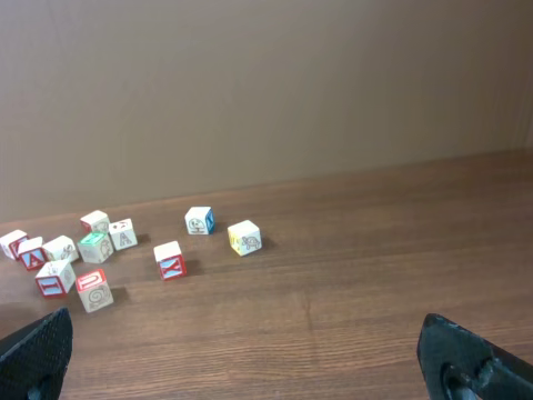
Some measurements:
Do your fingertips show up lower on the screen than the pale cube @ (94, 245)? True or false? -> true
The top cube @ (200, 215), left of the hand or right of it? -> left
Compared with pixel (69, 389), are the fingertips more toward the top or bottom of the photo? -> top
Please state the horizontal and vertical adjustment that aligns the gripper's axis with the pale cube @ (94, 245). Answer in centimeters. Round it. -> 20 centimeters left, 18 centimeters down
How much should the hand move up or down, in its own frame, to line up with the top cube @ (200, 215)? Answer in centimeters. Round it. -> 16 centimeters down
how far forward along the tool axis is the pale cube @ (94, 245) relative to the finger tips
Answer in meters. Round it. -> 0.33 meters
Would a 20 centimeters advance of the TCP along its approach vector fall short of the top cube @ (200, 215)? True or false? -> true
